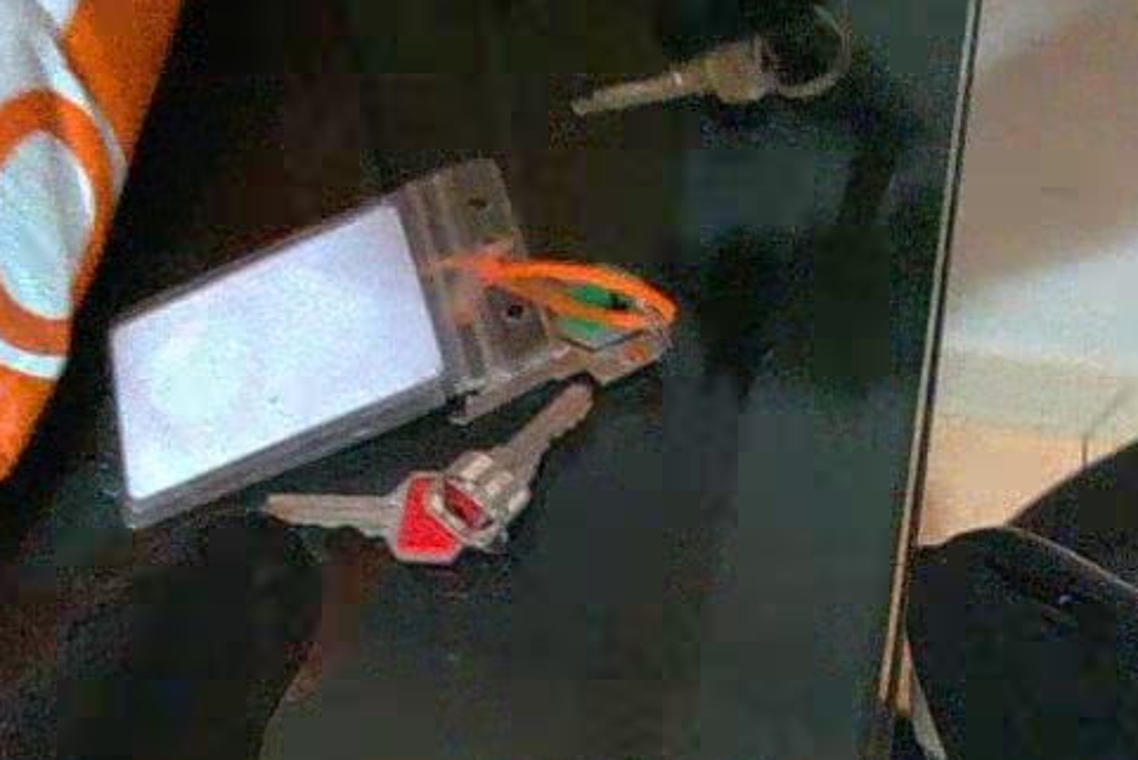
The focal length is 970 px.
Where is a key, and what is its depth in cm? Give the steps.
Pixel: (481, 496)
Edges: (453, 531), (551, 401)
Span in pixels = √((551 − 453)² + (531 − 401)²) = 163 px
True span ≈ 3.7 cm
Depth = focal length × true span ÷ span in pixels = 970 × 3.7 ÷ 163 = 22.0 cm
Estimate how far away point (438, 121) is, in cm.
25.4
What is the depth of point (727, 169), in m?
0.237
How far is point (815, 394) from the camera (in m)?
0.215
